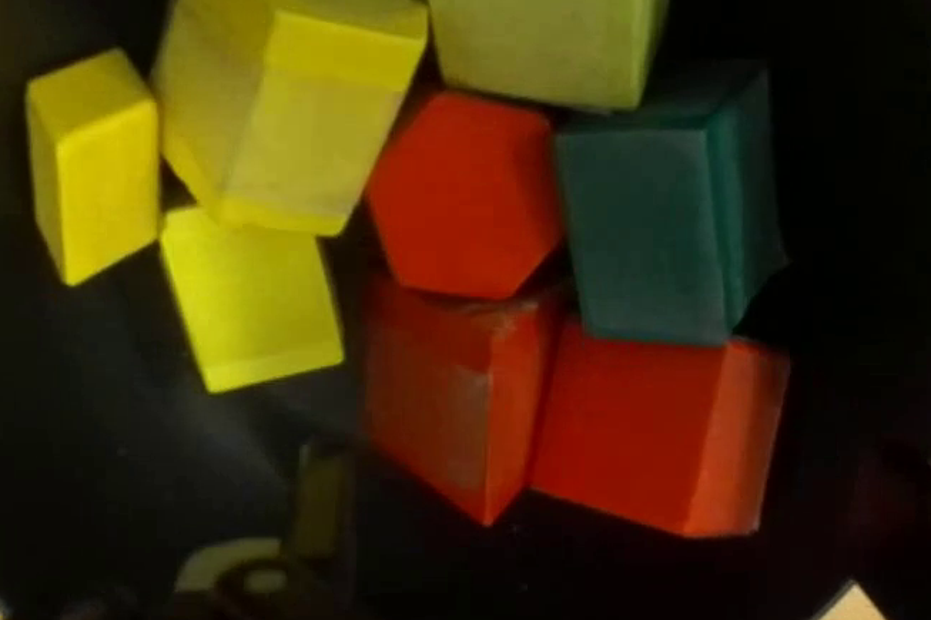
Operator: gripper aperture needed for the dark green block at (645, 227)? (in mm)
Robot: Approximately 38 millimeters.
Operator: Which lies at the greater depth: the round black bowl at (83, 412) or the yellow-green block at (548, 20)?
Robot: The round black bowl is farther.
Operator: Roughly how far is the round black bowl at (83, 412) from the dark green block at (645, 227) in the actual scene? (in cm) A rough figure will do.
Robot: Somewhere around 11 centimeters.
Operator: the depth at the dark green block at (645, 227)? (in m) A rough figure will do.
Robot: 0.17 meters from the camera.
